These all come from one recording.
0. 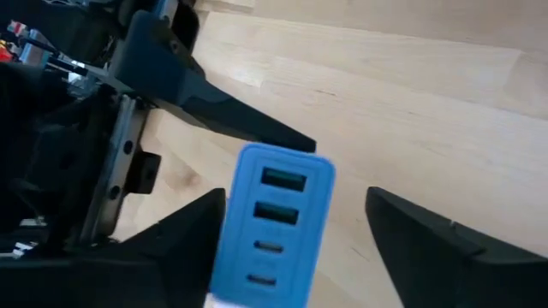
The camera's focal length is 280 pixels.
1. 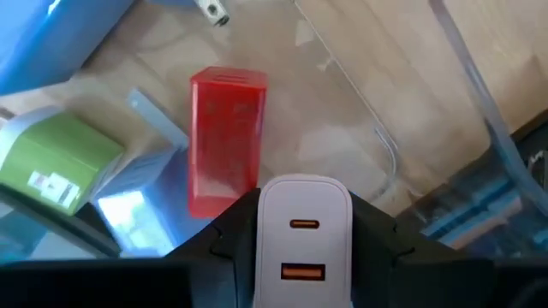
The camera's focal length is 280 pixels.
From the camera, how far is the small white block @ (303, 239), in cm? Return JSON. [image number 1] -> {"answer_cm": 8}
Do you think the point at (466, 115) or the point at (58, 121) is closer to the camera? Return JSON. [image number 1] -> {"answer": "point at (58, 121)"}
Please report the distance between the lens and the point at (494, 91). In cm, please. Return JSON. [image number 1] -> {"answer_cm": 14}
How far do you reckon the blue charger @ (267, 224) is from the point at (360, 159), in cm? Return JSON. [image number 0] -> {"answer_cm": 20}
